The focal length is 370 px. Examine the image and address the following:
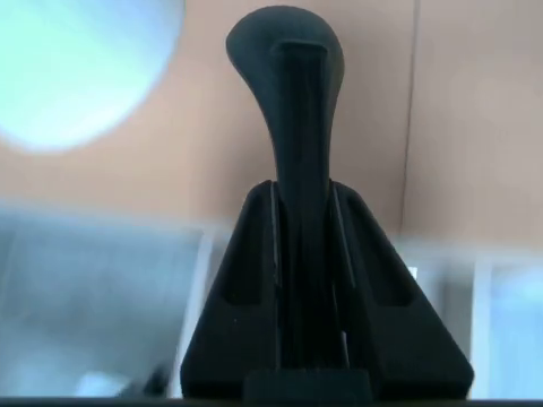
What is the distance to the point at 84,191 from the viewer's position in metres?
0.233

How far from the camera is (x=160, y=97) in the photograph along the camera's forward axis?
0.780ft

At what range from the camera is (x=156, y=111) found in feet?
0.772

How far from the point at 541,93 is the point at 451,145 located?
51 millimetres

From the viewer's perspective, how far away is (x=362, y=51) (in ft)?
0.700

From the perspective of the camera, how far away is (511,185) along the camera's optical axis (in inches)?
6.92

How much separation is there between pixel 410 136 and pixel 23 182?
0.246 metres

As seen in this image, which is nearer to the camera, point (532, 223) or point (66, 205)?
point (532, 223)

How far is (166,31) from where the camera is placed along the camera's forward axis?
0.242m

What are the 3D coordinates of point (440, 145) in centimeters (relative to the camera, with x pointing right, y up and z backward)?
(8.7, 3.0, -18.8)

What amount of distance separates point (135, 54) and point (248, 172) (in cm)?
10.7

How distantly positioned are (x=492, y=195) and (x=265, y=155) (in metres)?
0.119

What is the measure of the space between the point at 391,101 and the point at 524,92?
6.5 centimetres

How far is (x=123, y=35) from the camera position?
0.726 feet

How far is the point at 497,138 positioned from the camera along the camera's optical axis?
0.598ft

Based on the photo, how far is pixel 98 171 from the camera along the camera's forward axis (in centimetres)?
23.4

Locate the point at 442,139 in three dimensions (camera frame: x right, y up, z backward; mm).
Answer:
(89, 33, -189)

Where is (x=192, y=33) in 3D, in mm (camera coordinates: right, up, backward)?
(-53, 114, -246)

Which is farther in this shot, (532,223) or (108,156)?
(108,156)
